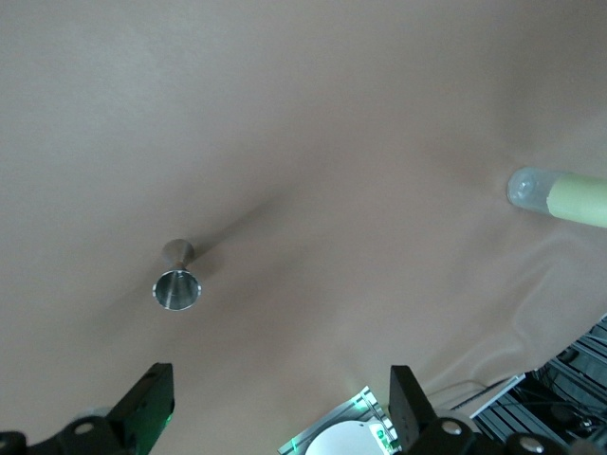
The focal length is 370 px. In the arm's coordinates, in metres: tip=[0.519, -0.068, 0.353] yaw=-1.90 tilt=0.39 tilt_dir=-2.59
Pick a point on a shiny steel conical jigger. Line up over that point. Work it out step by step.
Shiny steel conical jigger: at (177, 288)
Going straight down, the gripper lands at: (217, 196)
Offset right in the picture ~ -0.059 m
Offset up in the picture ~ -0.079 m
Picture right, in the arm's axes = (cos(yaw), sin(yaw)) = (cos(-1.90), sin(-1.90)) = (-0.323, -0.946)
Picture up, in the arm's axes = (-sin(yaw), cos(yaw)) = (0.946, -0.323)
Move = offset right * picture right + offset up * picture up = -0.059 * (-0.323, -0.946) + (-0.079) * (0.946, -0.323) = (-0.056, 0.081) m
New position = tip + move = (0.519, -0.068) + (-0.056, 0.081) = (0.463, 0.013) m
Distance to move = sqrt((-0.056)**2 + 0.081**2) = 0.098 m
Lined up already (within 0.02 m)? 0.098 >= 0.02, so no
